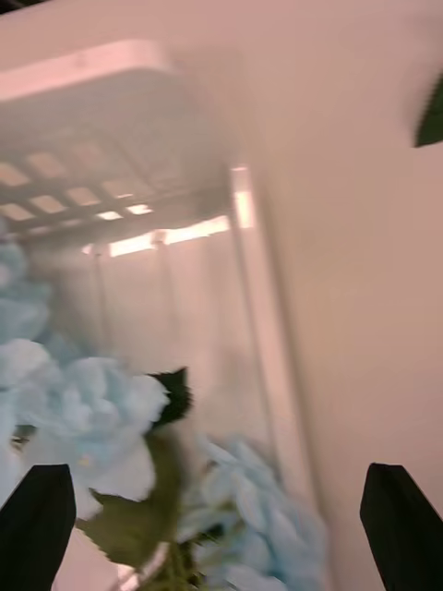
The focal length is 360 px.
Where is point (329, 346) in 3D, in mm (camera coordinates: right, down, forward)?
(75, 35, 249)

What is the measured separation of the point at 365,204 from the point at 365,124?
0.060 meters

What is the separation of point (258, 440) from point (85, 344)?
0.142 metres

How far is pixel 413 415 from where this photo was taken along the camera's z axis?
0.782ft

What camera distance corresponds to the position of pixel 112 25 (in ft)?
0.967

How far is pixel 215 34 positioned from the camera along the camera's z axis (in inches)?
11.09

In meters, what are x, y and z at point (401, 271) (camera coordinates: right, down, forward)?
(0.125, -0.017, 0.248)

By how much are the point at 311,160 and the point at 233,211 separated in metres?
0.068

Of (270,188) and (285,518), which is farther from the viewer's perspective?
(270,188)

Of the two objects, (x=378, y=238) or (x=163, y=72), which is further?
(x=378, y=238)

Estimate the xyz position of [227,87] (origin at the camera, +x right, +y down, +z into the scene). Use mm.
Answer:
(6, -161, 276)

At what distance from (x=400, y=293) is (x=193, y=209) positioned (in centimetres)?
15.7

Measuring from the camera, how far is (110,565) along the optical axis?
24.7 centimetres

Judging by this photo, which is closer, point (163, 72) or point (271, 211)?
point (163, 72)

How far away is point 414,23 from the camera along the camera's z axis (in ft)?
0.858

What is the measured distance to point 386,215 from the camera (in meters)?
0.252

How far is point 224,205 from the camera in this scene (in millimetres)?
267

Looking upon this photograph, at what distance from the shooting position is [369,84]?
262 mm

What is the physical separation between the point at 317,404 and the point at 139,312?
0.462 feet

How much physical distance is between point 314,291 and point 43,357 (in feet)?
0.572

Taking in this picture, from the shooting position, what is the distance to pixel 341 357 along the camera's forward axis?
0.248 metres
